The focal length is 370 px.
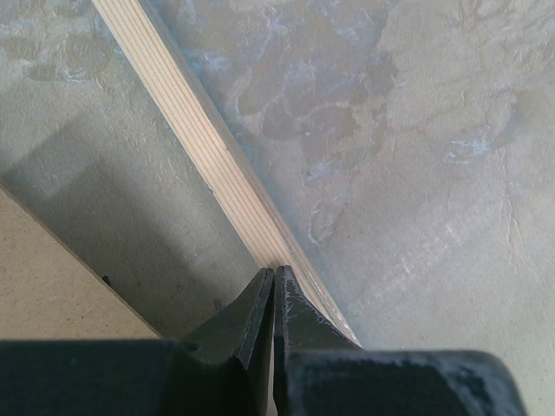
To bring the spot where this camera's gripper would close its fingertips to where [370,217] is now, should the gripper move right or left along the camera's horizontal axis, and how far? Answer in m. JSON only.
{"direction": "right", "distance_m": 0.044}

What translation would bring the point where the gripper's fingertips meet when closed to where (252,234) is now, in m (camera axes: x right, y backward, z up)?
(-0.010, -0.005, 0.016)

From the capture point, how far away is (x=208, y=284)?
6.66 inches

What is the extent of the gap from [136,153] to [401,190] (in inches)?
4.72

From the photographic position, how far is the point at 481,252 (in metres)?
0.178

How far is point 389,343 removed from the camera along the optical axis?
17.9 centimetres

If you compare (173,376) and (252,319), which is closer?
(173,376)

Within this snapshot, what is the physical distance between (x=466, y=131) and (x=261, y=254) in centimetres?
11.3

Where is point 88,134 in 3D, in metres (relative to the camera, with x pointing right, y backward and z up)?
(-0.079, -0.160, 0.031)

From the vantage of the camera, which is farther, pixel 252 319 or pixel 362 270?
pixel 362 270

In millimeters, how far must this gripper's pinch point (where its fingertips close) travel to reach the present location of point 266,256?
9

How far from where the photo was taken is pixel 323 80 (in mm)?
165

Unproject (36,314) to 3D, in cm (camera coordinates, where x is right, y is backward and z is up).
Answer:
(-8.3, -13.2, -3.7)

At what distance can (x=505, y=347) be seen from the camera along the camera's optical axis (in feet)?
0.603

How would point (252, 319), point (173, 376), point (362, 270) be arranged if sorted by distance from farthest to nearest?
1. point (362, 270)
2. point (252, 319)
3. point (173, 376)

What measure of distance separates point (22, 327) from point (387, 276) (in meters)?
0.147

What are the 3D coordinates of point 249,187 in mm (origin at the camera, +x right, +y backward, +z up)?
(-11, -150, 8)

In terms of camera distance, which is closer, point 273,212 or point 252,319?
point 252,319

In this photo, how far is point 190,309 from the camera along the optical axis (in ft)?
0.557

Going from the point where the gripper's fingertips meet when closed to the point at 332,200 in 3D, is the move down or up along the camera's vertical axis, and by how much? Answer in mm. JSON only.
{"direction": "up", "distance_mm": 30}

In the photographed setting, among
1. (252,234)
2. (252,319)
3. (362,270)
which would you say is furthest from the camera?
(362,270)

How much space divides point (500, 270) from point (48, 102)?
8.69 inches

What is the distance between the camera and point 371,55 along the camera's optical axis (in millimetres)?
166

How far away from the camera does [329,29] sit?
164mm

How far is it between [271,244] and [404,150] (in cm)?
7.6

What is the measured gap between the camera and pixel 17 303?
0.131 meters
